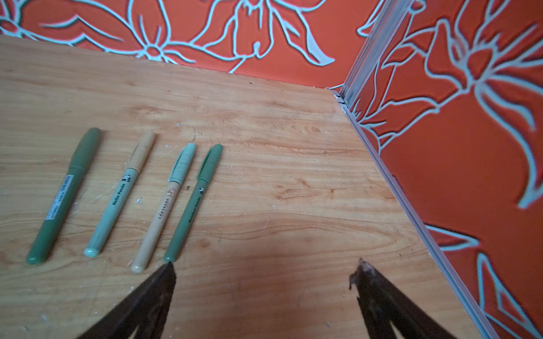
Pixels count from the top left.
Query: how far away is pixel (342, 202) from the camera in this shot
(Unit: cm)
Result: 25.0cm
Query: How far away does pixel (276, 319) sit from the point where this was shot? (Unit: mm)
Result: 155mm
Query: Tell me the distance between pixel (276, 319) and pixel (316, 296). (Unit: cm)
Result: 4.1cm
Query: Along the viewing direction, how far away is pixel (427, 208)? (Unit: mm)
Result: 290mm
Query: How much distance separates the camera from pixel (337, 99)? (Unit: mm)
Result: 474mm
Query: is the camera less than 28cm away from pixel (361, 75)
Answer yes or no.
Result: no
